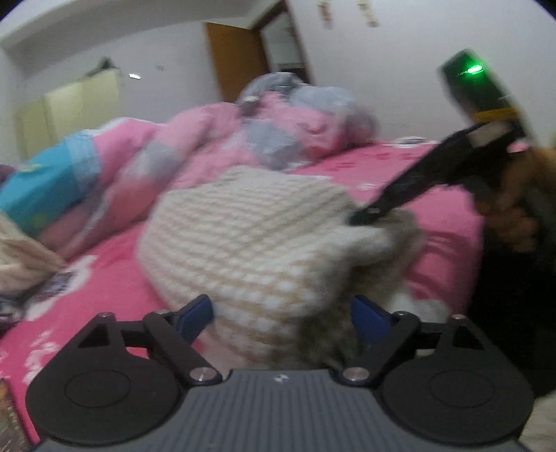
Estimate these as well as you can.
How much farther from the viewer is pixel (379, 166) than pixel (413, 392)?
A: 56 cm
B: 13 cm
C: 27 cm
A
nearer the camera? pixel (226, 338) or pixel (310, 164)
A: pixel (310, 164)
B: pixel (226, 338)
B
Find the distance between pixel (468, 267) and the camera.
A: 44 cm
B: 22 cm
B
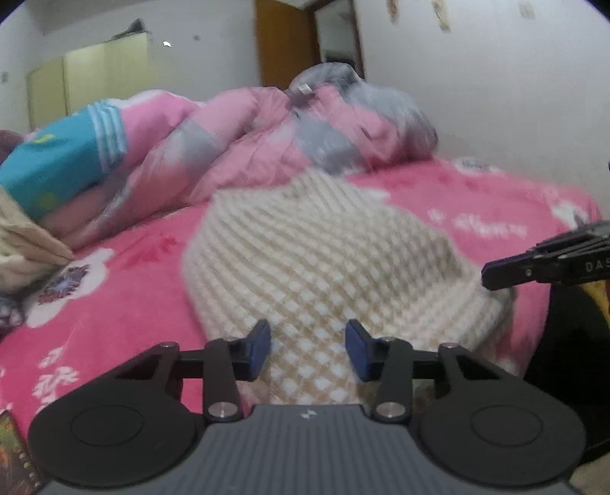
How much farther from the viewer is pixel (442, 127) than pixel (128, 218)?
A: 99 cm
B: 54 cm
A
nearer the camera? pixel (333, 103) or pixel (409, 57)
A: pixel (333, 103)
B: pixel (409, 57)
A
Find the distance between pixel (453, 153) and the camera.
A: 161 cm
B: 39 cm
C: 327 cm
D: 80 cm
A
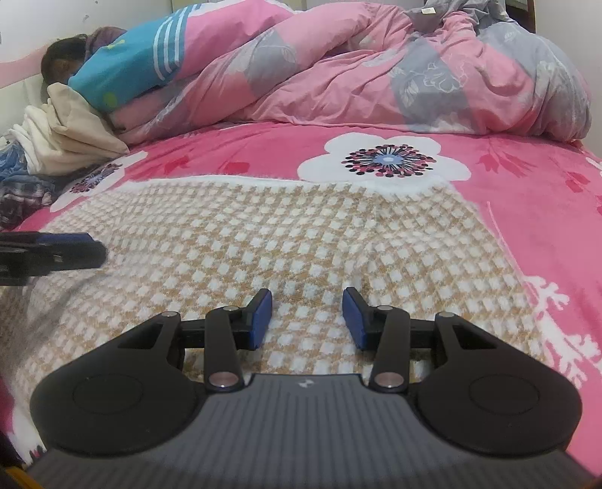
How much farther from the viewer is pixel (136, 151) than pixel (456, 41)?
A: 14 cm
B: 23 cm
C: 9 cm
A
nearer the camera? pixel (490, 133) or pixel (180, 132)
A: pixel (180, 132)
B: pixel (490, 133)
B
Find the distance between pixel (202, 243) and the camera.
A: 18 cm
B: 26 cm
A
